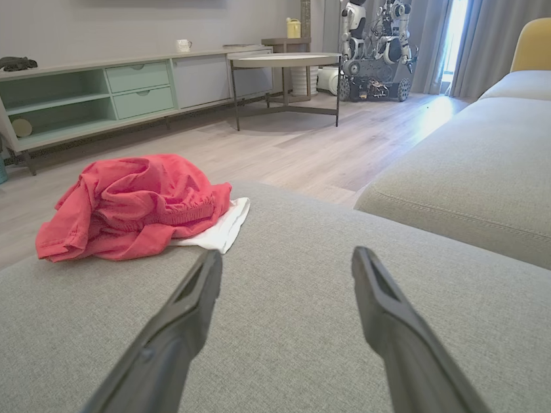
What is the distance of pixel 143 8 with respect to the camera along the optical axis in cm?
228.4

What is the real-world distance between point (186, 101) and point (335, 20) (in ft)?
7.54

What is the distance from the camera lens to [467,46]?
311.6 centimetres

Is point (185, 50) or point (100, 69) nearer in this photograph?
point (100, 69)

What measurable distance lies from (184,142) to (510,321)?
210.5cm

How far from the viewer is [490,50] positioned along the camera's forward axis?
3.01 metres

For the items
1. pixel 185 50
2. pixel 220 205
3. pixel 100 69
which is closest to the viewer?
pixel 220 205

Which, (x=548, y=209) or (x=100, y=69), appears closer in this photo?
(x=548, y=209)

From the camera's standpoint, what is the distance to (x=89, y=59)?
210.2 cm

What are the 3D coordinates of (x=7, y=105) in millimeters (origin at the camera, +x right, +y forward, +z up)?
(-1384, 1691, 524)

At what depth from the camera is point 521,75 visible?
1946 mm

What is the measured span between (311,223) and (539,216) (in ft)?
1.19

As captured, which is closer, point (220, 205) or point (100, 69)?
point (220, 205)

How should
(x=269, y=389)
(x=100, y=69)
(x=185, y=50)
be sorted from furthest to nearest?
(x=185, y=50)
(x=100, y=69)
(x=269, y=389)

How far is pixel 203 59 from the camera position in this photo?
2.38 meters

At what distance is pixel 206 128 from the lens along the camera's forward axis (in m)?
2.46

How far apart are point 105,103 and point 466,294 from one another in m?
2.19

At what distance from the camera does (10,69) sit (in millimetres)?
1638

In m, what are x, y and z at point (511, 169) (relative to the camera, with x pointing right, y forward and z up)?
(0.441, 0.592, 0.070)

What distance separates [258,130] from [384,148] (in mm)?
890

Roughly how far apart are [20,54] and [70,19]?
1.180 feet

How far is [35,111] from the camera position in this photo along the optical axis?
184.6 centimetres

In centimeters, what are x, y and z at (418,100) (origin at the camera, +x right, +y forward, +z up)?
(138.3, 315.4, 101.9)
